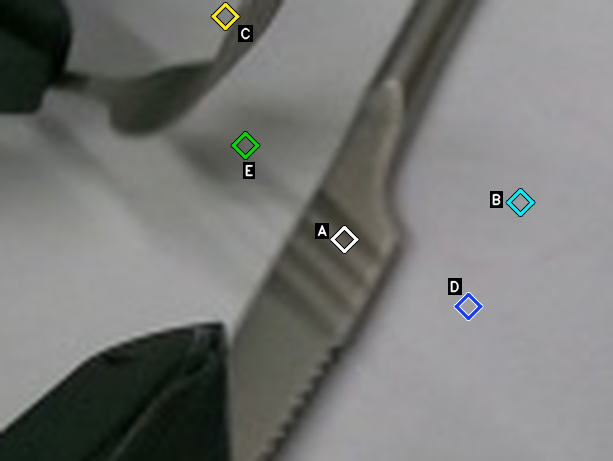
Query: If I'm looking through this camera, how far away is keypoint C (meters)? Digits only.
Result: 0.262
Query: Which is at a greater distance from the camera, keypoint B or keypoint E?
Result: keypoint E
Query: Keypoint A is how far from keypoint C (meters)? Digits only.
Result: 0.093
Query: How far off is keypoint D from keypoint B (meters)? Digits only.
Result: 0.024
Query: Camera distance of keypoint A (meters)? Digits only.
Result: 0.190
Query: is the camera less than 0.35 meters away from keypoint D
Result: Yep
